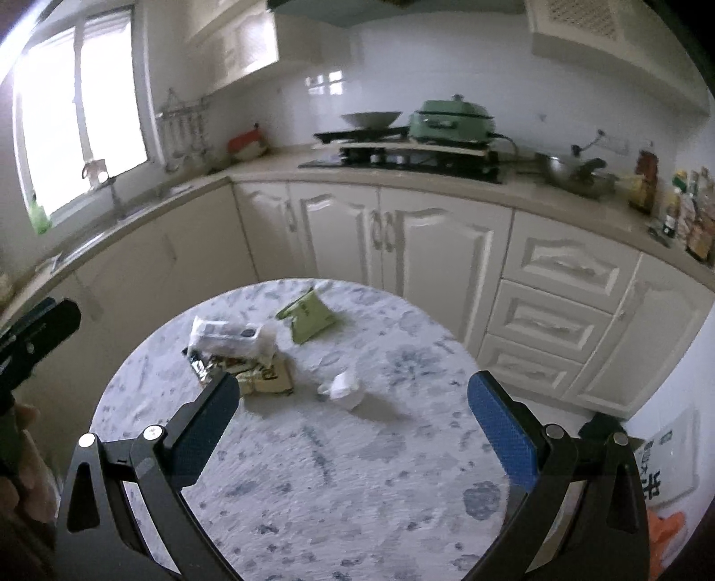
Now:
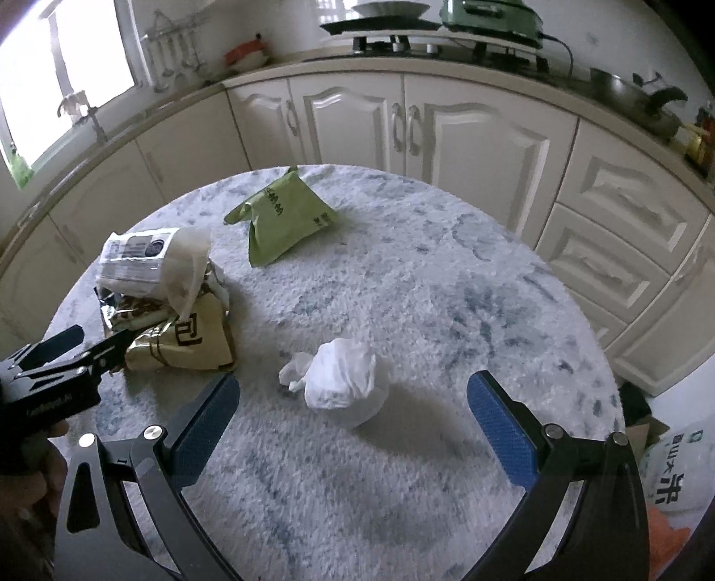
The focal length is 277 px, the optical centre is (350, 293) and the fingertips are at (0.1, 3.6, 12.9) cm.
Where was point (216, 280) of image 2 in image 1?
[277, 350]
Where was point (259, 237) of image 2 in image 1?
[297, 328]
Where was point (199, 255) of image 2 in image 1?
[273, 338]
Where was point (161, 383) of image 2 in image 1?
[249, 402]
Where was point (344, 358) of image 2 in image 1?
[347, 378]
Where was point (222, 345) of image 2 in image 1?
[286, 380]
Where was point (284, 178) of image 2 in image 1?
[309, 294]
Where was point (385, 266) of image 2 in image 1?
[363, 342]
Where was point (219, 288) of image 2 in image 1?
[279, 354]
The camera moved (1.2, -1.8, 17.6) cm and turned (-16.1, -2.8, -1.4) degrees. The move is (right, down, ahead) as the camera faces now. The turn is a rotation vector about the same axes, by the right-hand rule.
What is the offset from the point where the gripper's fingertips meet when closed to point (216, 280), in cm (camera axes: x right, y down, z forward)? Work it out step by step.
Match in image 1: (277, 350)
Lens distortion: too large to triangulate
Depth ≈ 16.0 cm
Right of the camera ≈ -8.5 cm
Down from the camera ≈ -0.8 cm
Offset = (right, down, depth) - fingertips = (-8.5, -0.8, 16.0) - (0.1, 3.6, 12.9) = (-8.6, -4.4, 3.1) cm
Between the fingers? no
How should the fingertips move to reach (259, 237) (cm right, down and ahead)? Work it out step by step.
Match in image 1: (297, 328)
Lens distortion: too large to triangulate
Depth ≈ 18.1 cm
Right of the camera ≈ -6.3 cm
Down from the camera ≈ -3.9 cm
Offset = (right, down, depth) - fingertips = (-6.3, -3.9, 18.1) - (0.1, 3.6, 12.9) = (-6.4, -7.5, 5.2) cm
Between the fingers? no
